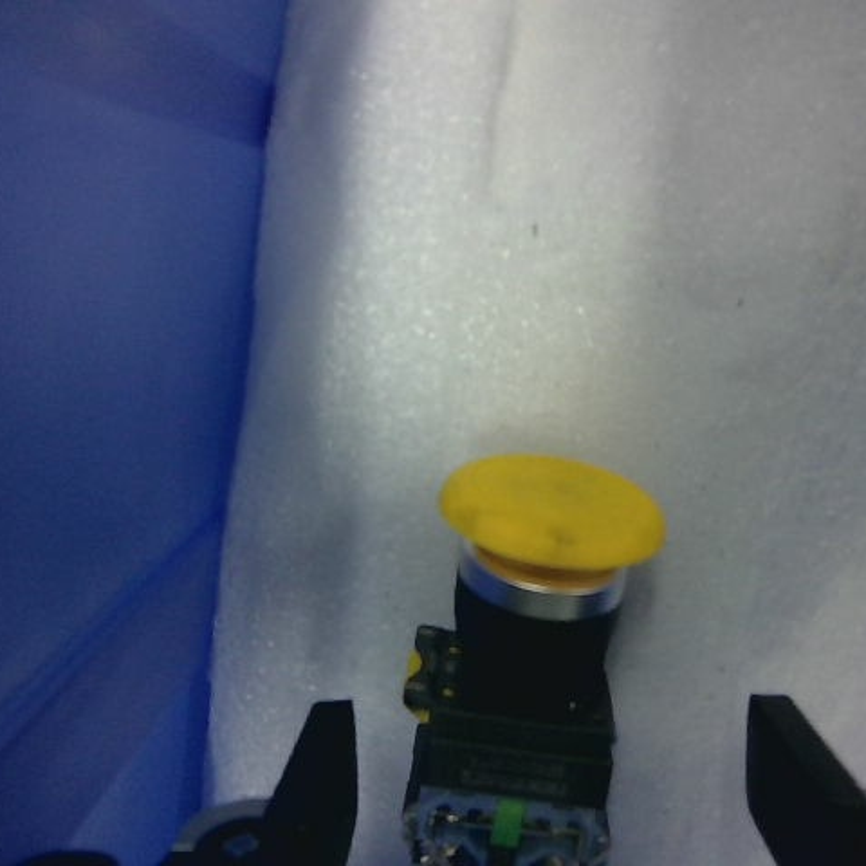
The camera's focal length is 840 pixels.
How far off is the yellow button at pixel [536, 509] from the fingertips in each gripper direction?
Move the gripper 0.1 in left, 1.8 in up and 0.3 in back.

